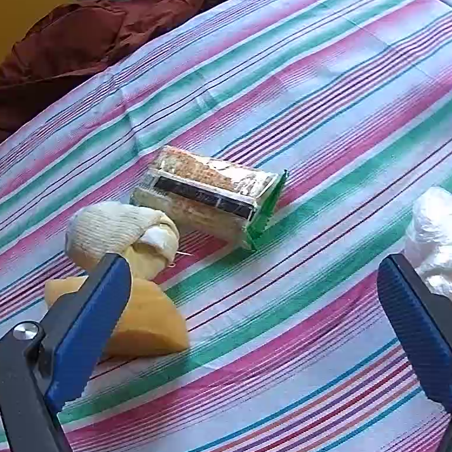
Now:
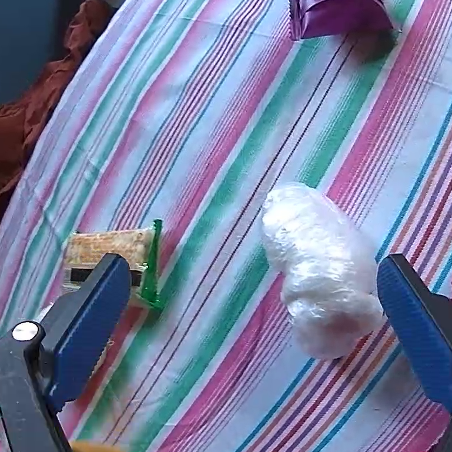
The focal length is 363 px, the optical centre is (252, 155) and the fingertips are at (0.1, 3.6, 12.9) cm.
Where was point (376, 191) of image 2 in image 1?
out of view
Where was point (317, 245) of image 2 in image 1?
out of view
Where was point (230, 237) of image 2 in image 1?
[354, 214]
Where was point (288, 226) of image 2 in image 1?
[443, 218]
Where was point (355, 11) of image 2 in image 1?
out of view
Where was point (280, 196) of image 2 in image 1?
[438, 194]
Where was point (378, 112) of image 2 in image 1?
out of view
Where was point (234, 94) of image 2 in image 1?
[387, 104]
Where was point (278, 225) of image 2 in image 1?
[436, 215]
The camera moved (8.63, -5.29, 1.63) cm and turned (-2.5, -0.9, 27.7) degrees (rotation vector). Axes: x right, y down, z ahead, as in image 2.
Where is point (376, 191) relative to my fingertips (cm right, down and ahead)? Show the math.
Same point in image 1: out of view, so can't triangulate
Depth ≈ 16.6 cm
Right of the camera ≈ 5.9 cm
Down from the camera ≈ 1.7 cm
From the fingertips = (right, down, depth) − fingertips = (5.9, 1.7, 16.6) − (0.1, 3.6, 12.9) = (5.8, -1.9, 3.7) cm
Between the fingers? no
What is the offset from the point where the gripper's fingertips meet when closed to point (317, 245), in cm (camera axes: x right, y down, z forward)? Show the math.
Same point in image 1: out of view, so can't triangulate
Depth ≈ 13.5 cm
Right of the camera = (x − centre x) × depth ÷ focal length = (317 − 252) × 13.5 ÷ 363 = 2.4 cm
Down from the camera = (y − centre y) × depth ÷ focal length = (245 − 155) × 13.5 ÷ 363 = 3.3 cm
From the fingertips = (right, down, depth) − fingertips = (2.4, 3.3, 13.5) − (0.1, 3.6, 12.9) = (2.3, -0.3, 0.6) cm
Between the fingers? maybe
